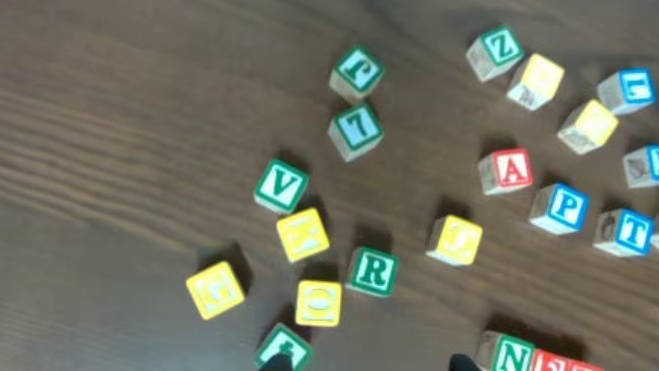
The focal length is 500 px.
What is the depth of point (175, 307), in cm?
35.6
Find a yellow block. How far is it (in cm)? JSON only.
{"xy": [214, 288], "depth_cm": 33.4}
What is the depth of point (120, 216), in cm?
35.8
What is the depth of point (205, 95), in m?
0.383
